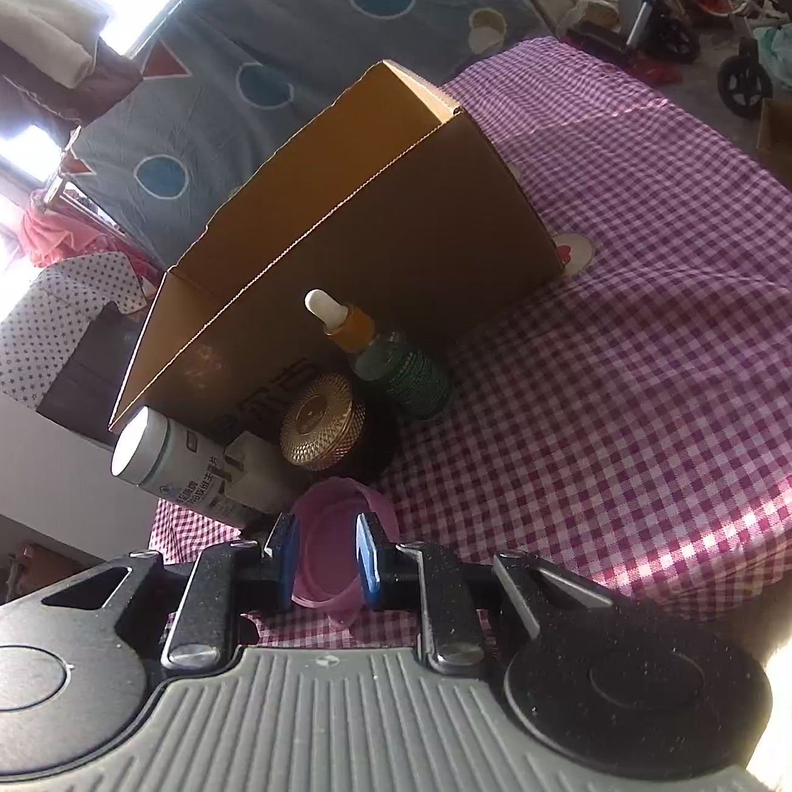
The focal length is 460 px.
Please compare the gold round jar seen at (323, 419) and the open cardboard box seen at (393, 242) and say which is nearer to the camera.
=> open cardboard box
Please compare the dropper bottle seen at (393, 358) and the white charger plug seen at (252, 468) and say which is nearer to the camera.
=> dropper bottle
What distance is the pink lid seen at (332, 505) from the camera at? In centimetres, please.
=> 25.0
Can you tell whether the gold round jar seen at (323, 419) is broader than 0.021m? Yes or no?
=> Yes.
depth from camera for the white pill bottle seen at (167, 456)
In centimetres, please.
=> 26.4
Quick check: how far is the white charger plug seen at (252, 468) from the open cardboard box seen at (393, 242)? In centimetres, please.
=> 14.8
